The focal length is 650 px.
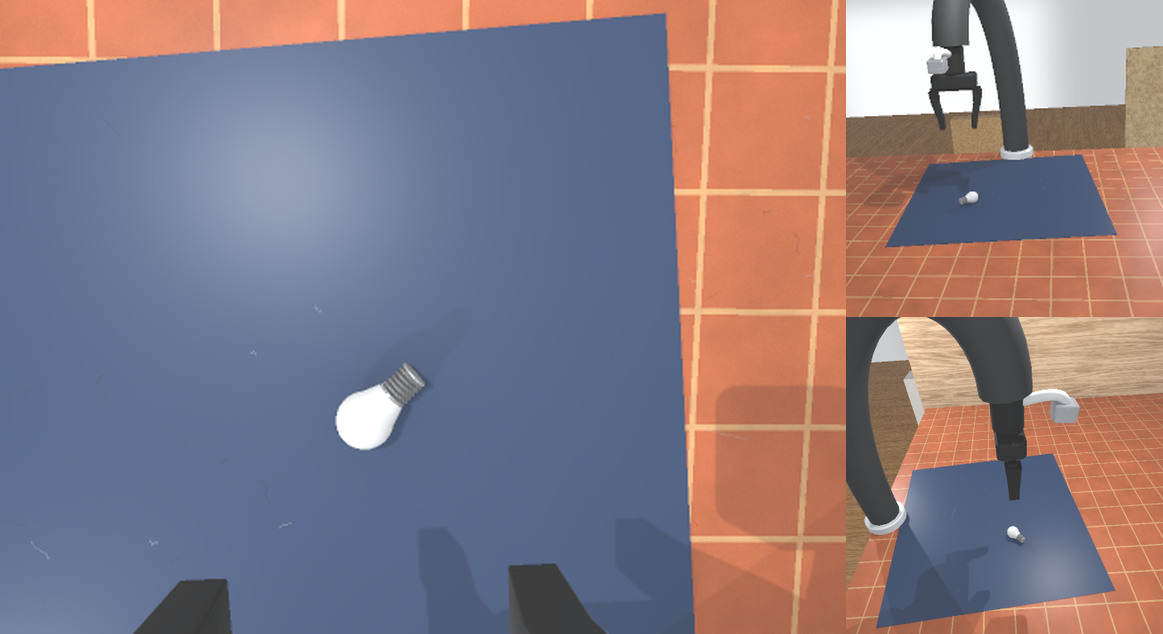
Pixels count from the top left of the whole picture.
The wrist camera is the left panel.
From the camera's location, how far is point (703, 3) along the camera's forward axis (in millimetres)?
281

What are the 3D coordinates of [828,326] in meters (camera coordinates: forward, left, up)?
(0.296, -0.184, -0.004)

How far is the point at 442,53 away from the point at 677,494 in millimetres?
226

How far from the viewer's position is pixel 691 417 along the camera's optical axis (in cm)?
29.9

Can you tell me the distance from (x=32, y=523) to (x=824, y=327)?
0.373m

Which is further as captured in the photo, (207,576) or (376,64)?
(207,576)

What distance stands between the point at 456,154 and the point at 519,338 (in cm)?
8.6

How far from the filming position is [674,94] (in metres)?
0.284

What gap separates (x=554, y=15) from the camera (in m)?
0.280

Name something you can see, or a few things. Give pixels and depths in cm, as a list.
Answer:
- bulb (377, 410): 27.2 cm

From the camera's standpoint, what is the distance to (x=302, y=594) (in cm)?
30.3

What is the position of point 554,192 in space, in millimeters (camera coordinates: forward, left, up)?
(287, -58, 55)

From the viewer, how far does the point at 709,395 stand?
299 millimetres

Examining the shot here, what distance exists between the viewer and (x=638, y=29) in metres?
0.281

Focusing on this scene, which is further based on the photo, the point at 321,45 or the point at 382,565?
the point at 382,565

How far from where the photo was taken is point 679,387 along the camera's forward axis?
0.974 ft

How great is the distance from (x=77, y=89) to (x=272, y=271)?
11.3 cm
